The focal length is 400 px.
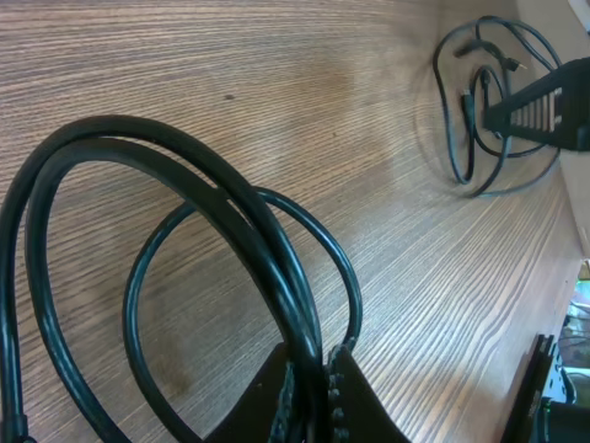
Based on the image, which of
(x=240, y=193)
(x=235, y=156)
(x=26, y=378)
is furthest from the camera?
(x=235, y=156)

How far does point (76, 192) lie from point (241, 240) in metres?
0.14

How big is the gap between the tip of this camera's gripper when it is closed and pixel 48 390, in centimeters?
13.4

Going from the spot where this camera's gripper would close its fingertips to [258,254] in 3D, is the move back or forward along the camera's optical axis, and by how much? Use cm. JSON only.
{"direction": "back", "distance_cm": 1.7}

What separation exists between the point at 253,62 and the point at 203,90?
50 mm

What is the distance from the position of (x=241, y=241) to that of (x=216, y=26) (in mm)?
223

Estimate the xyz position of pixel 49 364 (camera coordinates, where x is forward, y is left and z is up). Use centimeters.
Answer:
(17.1, 10.2, -6.0)

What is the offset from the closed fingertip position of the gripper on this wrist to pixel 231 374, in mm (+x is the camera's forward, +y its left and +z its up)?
(131, 39, -52)

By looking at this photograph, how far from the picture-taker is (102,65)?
0.20 meters

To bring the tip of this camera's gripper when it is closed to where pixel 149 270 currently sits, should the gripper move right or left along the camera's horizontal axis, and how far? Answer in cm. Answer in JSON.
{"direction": "left", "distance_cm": 7.7}

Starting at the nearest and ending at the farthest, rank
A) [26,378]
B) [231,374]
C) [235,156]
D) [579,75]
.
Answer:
[26,378]
[231,374]
[235,156]
[579,75]

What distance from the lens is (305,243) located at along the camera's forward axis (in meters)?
0.28

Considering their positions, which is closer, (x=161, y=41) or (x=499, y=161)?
(x=161, y=41)

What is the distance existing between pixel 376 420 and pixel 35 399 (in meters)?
0.16

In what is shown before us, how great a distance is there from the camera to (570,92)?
28.3 cm

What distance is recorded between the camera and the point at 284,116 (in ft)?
0.93

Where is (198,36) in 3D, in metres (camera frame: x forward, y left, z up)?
(0.246, 0.059, 0.113)

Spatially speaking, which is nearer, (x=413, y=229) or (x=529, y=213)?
(x=413, y=229)

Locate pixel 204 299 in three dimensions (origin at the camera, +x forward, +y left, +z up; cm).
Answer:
(22.2, 4.9, -4.3)

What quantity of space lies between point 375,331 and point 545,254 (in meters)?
0.48

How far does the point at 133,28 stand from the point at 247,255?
0.19m

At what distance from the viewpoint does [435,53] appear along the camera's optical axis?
0.47 metres

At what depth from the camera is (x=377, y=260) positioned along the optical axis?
33.2 cm

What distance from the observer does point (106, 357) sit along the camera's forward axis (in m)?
0.18

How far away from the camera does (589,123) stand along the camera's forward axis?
270 mm

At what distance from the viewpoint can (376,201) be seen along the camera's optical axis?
343 mm

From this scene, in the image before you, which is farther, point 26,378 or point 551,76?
point 551,76
